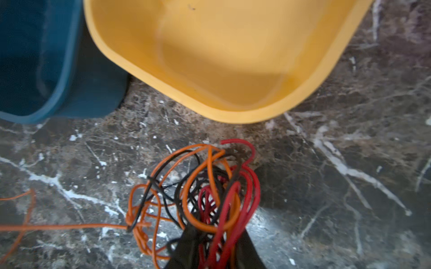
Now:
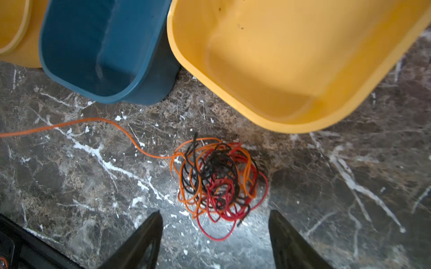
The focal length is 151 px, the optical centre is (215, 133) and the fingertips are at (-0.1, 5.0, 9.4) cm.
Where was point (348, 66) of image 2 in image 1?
[318, 31]
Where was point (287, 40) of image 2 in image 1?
[246, 14]
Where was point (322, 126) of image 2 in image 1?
[293, 105]
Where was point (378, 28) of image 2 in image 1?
out of view
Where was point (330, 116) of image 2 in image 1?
[299, 91]
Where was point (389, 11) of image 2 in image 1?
out of view
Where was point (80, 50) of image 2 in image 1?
[11, 66]
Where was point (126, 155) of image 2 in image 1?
[88, 179]
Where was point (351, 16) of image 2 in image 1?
out of view
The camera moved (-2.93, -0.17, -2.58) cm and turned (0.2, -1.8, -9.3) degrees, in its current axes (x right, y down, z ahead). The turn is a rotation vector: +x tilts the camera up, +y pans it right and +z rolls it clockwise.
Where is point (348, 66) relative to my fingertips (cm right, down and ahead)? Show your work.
Match in image 1: (318, 31)
Lens distortion: small
Without the rotation = (318, 31) rotated by (-0.2, 1.8, 9.3) degrees = (340, 48)
Parallax in y = 48 − 66 = -18 px
Pixels from centre = 48 − 133 = -85 px
Depth = (focal length × move down − pixels from centre × move ahead) ÷ parallax = (151 × (-0.17) − (-85) × (-2.58)) ÷ (-18) = (-25.67 − 219.3) ÷ (-18) = -244.97 ÷ (-18) = 13.6 cm
Right of the camera ≈ 12.0 cm
Down from the camera ≈ -5.6 cm
Offset = (right, down, depth) − fingertips = (12.0, -5.6, 13.6) − (-0.1, 5.0, 9.4) = (12.1, -10.6, 4.2) cm
Would closing now pinch that exact spot? no
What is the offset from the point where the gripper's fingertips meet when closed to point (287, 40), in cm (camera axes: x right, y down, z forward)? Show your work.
Match in image 1: (246, 14)
Lens distortion: small
Without the rotation = (246, 14) rotated by (-0.2, 1.8, 9.3) degrees = (270, 21)
Parallax in y = 21 − 40 = -19 px
Pixels from centre = 21 − 133 = -112 px
Depth = (focal length × move down − pixels from centre × move ahead) ÷ parallax = (151 × (-0.17) − (-112) × (-2.58)) ÷ (-19) = (-25.67 − 288.96) ÷ (-19) = -314.63 ÷ (-19) = 16.6 cm
Right of the camera ≈ 7.9 cm
Down from the camera ≈ -9.6 cm
Offset = (right, down, depth) − fingertips = (7.9, -9.6, 16.6) − (-0.1, 5.0, 9.4) = (8.0, -14.6, 7.2) cm
Would closing now pinch that exact spot? no
